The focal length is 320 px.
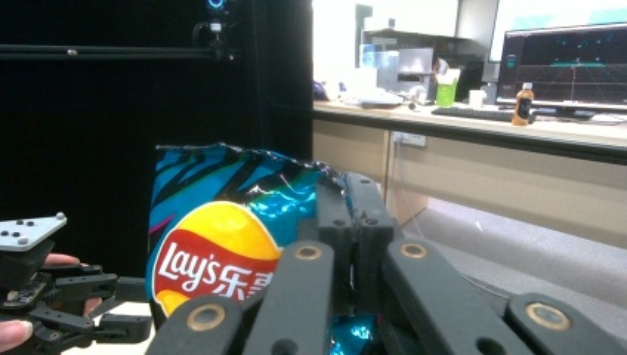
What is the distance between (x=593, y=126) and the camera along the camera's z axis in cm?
130.0

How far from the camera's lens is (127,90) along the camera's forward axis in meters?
1.16

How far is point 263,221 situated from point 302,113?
134.0cm

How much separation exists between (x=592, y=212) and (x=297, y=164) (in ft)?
5.11

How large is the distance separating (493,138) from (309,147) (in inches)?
30.12

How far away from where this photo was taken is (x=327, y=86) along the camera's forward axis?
201.6 centimetres

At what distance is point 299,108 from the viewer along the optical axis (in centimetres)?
142.3

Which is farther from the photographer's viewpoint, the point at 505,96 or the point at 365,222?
the point at 505,96

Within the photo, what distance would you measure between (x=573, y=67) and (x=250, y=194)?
1.83 metres

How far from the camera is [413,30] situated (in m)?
4.07

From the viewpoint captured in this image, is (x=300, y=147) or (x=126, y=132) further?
(x=300, y=147)

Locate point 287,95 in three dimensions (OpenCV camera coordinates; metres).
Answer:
(-0.116, -0.372, 1.447)

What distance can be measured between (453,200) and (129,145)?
1.45m

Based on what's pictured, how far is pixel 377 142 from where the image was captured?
5.716 feet

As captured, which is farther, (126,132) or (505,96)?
(505,96)

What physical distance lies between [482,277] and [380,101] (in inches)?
40.57

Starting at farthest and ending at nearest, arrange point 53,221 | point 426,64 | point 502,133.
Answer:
point 426,64, point 502,133, point 53,221

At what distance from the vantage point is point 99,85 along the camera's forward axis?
1.09m

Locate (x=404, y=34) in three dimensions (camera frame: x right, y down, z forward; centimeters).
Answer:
(118.4, -186.5, 416.6)

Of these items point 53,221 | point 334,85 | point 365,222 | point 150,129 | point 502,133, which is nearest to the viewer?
point 365,222

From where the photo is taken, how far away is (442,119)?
1.37m

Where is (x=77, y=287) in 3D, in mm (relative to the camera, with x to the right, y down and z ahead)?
(-222, 103, 300)

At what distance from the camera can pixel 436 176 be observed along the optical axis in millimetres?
1608
